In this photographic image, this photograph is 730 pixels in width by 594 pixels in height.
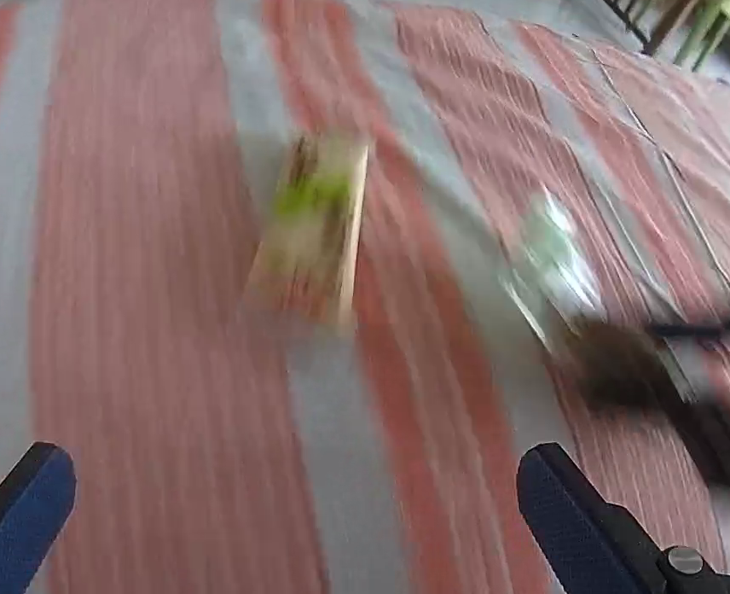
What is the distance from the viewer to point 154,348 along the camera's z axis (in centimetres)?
17.0

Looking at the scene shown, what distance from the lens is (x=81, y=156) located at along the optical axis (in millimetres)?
196

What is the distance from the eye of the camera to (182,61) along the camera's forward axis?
238 mm

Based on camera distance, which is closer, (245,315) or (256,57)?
(245,315)

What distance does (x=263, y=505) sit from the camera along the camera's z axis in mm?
157

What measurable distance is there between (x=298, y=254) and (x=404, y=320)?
0.161ft

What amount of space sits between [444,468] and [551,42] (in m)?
0.342

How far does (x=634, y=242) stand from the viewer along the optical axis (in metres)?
0.275

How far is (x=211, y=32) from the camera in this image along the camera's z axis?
25.3cm

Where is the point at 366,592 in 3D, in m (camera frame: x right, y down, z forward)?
(0.003, 0.096, 0.153)

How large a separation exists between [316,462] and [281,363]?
36 mm

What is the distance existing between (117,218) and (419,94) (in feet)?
0.568

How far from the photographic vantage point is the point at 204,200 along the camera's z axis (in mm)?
203

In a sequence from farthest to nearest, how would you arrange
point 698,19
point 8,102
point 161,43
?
1. point 698,19
2. point 161,43
3. point 8,102

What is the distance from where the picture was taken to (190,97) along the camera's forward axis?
227mm

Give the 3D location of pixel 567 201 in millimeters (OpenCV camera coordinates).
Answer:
(111, -51, 270)

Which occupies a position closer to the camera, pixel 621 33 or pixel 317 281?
pixel 317 281

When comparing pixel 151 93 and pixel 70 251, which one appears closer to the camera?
pixel 70 251

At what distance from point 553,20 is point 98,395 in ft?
6.241

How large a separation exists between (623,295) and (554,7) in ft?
6.079

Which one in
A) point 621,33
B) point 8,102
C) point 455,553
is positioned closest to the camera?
point 455,553

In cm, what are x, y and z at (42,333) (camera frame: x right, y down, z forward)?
(-11.1, 1.3, 15.9)

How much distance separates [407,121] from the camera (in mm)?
259
